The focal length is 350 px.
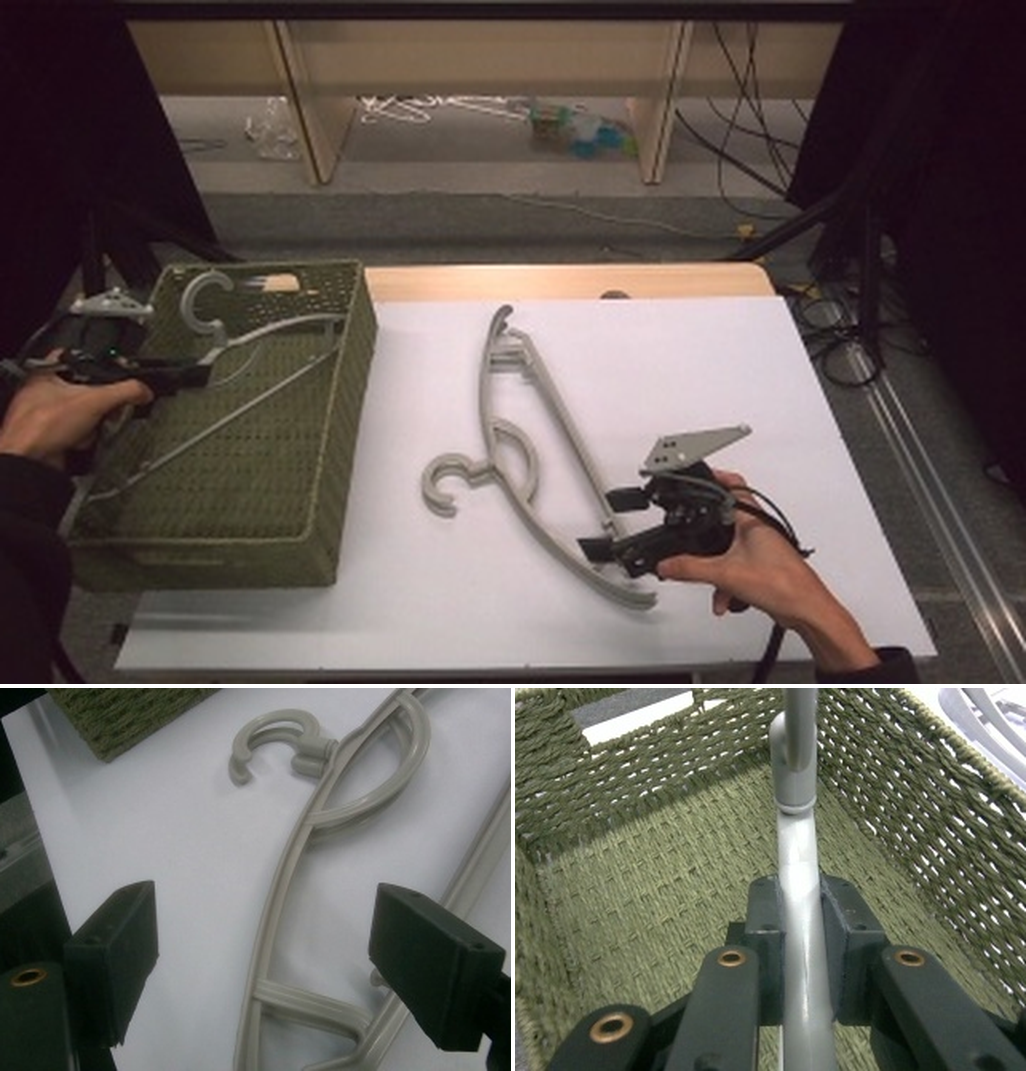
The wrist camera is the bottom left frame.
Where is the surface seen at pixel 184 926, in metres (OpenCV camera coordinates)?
(-0.044, 0.029, 0.212)

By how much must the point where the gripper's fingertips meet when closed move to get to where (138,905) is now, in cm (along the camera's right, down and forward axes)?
(-3.0, -0.2, -3.0)

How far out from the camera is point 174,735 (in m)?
0.31

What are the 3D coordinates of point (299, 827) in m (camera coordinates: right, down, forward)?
(0.025, -0.030, 0.204)

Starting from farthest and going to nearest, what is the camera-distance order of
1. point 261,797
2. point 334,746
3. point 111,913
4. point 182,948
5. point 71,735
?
1. point 71,735
2. point 261,797
3. point 334,746
4. point 182,948
5. point 111,913

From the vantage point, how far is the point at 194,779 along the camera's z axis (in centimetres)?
27.5

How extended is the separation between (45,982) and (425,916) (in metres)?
0.08

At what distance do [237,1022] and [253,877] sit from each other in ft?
0.28

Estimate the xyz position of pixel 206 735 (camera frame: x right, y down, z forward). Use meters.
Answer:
(-0.043, -0.126, 0.299)

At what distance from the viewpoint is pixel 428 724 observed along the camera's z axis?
221 millimetres

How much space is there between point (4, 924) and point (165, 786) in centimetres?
26.3

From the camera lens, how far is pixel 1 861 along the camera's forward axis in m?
1.11

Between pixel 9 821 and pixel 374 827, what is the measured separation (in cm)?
139.0

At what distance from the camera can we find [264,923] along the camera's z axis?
17.8cm

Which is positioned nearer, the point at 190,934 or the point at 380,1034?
the point at 380,1034

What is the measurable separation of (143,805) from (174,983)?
150mm

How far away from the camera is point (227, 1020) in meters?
0.18

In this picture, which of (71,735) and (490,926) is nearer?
(490,926)

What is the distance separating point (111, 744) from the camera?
301mm

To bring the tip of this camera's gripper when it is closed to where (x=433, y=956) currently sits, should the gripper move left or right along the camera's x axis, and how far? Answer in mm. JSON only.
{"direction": "right", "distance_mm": 38}

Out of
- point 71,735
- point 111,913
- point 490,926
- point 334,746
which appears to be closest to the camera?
point 111,913

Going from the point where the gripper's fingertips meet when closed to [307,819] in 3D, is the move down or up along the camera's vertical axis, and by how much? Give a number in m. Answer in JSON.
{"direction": "up", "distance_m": 0.044}

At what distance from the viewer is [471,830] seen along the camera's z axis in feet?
0.67

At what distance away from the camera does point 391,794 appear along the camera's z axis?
20.2 cm

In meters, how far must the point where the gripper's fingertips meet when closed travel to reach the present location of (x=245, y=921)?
0.09

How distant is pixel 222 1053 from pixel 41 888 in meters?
0.36

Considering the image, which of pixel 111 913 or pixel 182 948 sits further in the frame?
pixel 182 948
